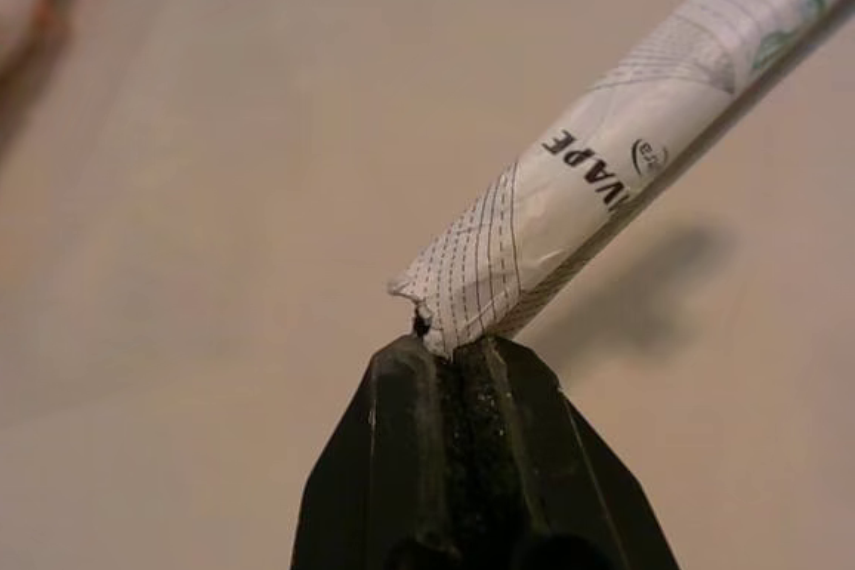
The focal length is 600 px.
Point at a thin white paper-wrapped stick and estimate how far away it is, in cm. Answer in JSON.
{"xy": [619, 144], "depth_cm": 9.0}
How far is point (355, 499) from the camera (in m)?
0.063
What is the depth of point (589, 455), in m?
0.068
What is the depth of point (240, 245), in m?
0.239
